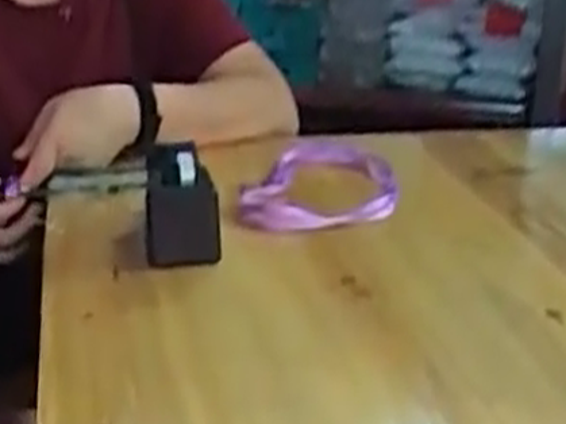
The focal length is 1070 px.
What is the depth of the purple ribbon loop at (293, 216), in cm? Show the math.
Edge pixels: (239, 196), (399, 186)
Real size ≈ 16.1 cm
Apparent size = √((399 − 239)² + (196 − 186)²) = 160 px
Distance from the camera = focal length × real size ÷ apparent size = 1070 × 16.1 ÷ 160 = 107.7 cm
